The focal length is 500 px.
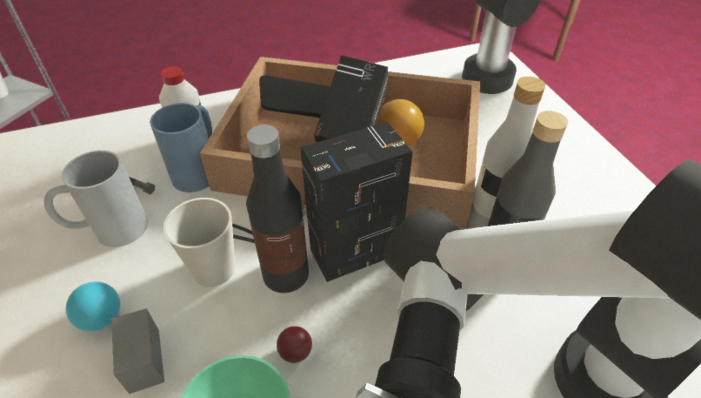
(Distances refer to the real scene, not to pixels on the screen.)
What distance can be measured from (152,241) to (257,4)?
215.2 cm

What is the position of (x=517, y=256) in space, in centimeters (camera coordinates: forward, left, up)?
(40.2, -13.6, -4.7)

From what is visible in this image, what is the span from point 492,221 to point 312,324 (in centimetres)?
25.0

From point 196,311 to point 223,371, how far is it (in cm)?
10.6

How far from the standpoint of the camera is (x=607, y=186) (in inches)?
29.65

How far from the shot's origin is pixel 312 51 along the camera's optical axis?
2.229m

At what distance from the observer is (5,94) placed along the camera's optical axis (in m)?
1.458

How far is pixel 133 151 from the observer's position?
81.2 cm

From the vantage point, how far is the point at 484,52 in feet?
2.918

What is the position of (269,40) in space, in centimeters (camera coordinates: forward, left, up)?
(229.9, 37.7, 73.4)

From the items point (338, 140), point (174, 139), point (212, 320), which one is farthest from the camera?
point (174, 139)

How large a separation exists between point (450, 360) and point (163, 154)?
49.4 centimetres

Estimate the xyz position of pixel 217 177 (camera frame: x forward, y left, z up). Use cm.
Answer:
(72.3, 19.3, 3.2)

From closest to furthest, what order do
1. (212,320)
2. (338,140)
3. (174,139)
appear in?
1. (338,140)
2. (212,320)
3. (174,139)

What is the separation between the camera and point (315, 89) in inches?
30.98

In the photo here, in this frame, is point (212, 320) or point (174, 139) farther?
point (174, 139)

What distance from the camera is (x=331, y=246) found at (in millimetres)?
588

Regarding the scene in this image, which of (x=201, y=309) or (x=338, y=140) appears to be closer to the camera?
(x=338, y=140)

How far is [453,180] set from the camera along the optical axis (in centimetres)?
75.9

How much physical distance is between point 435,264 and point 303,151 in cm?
18.5

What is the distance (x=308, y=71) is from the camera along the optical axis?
33.69 inches

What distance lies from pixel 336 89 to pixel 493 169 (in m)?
0.239
